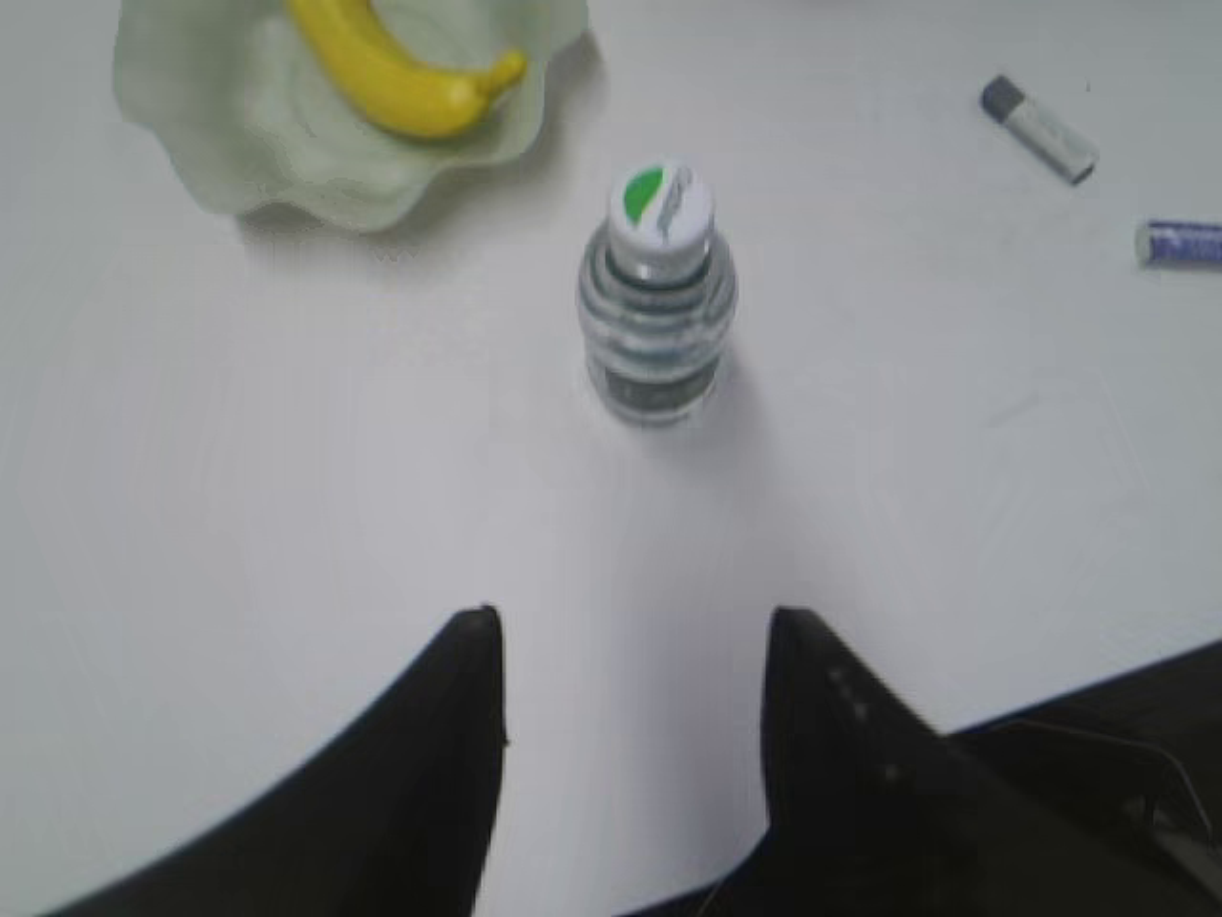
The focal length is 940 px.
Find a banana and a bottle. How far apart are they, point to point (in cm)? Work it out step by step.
Banana: at (409, 96), depth ≈ 43.7 cm
Bottle: at (659, 281), depth ≈ 29.4 cm
Offset across the image ≈ 15.2 cm
Depth offset = 43.7 - 29.4 = 14.3 cm
Distance = √(offset across the image² + depth offset²) = √(15.2² + 14.3²) = 20.9 cm
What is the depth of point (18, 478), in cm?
43.3
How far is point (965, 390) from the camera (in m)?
0.430
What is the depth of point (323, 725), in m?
0.402
